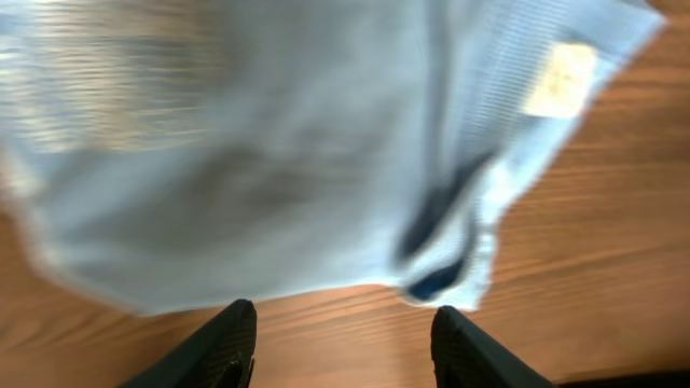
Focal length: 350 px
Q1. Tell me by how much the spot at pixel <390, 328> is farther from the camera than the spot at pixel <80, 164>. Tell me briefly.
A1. 11.0 centimeters more distance.

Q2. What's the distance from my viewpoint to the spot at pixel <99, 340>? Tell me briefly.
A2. Its depth is about 26.2 centimeters.

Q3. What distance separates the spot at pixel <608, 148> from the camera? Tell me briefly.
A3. Roughly 20.0 centimeters.

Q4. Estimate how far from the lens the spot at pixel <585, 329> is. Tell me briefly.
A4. The camera is 31.1 centimeters from the spot at pixel <585, 329>.

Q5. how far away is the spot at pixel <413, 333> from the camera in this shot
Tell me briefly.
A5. 29.2 centimeters from the camera.

